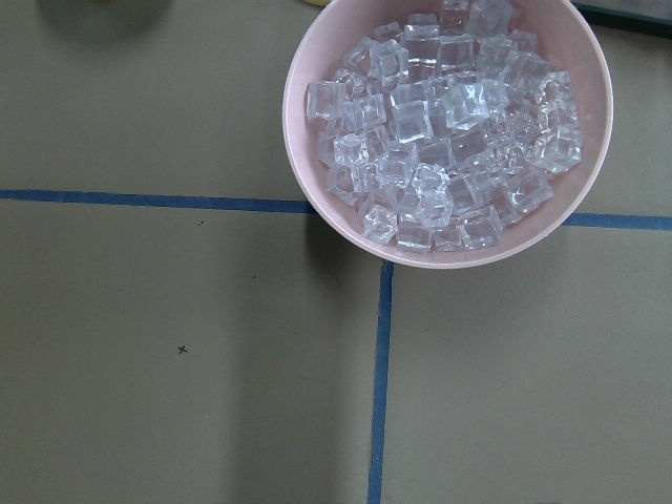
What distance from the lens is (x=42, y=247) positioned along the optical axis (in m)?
0.428

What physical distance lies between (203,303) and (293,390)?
10.5 cm

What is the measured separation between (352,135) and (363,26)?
0.076 m

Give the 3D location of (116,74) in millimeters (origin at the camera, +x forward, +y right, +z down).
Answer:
(433, -198, -158)

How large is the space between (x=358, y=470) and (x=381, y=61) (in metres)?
0.315

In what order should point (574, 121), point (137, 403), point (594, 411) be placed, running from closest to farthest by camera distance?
1. point (574, 121)
2. point (594, 411)
3. point (137, 403)

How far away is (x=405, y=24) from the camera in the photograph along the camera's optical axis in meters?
0.351

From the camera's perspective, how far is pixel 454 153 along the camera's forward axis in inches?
13.35

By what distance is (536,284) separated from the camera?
15.26 inches

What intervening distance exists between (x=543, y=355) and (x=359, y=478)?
0.176 m

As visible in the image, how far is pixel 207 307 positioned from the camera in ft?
1.348

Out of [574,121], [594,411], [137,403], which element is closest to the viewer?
[574,121]

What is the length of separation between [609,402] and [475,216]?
18.7 cm

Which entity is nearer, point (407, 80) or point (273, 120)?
point (407, 80)

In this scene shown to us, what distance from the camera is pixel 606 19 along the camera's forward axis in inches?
15.34

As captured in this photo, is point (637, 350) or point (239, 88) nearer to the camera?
point (637, 350)

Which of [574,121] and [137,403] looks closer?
[574,121]

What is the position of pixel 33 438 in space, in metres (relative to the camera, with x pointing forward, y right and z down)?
(0.416, -0.262, 0.162)

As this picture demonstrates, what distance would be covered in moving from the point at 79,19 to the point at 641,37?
485 millimetres

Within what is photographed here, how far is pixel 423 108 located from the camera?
1.100 feet

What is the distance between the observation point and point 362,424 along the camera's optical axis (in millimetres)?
392

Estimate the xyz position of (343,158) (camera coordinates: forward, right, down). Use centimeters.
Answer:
(35.0, 0.5, -6.7)

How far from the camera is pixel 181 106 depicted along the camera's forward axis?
16.74 inches
